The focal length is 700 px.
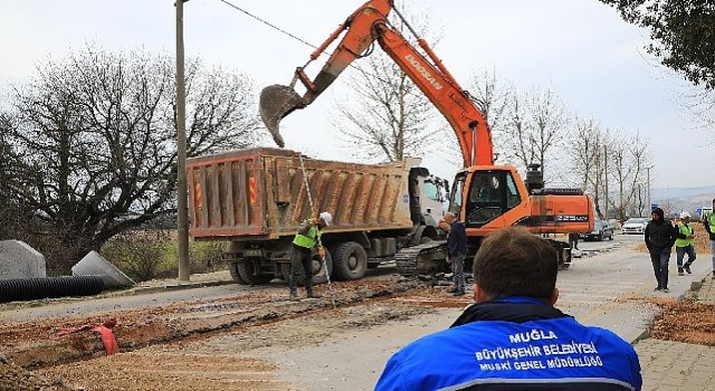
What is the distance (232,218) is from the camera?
1545cm

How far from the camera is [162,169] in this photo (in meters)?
26.3

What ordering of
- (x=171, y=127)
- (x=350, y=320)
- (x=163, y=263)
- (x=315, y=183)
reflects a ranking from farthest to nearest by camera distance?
1. (x=171, y=127)
2. (x=163, y=263)
3. (x=315, y=183)
4. (x=350, y=320)

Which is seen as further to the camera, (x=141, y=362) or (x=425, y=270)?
(x=425, y=270)

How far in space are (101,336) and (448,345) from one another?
24.0 ft

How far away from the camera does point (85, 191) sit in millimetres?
24094

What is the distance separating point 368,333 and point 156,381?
368cm

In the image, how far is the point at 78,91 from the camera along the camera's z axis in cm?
2550

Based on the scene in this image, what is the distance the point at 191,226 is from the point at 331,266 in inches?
136

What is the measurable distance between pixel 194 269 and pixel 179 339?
593 inches

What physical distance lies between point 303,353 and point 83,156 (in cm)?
1871

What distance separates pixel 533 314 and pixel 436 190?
18.4m

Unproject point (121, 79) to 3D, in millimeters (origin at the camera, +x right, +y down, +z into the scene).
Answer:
(-8917, -4364, 26469)

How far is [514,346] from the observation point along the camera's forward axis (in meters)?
2.01

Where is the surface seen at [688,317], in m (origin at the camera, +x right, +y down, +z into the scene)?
(4.72, 1.74, 9.99)

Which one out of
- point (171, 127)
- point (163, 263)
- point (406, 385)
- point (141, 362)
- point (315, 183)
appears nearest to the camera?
point (406, 385)

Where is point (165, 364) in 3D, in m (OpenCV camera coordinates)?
(-1.93, 1.71, 7.07)

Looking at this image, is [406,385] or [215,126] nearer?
[406,385]

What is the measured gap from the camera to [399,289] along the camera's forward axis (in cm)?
1412

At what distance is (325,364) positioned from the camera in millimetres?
7262

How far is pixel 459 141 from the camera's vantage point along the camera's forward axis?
57.3ft

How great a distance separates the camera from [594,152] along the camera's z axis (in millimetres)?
59406

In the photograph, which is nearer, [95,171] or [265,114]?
[265,114]
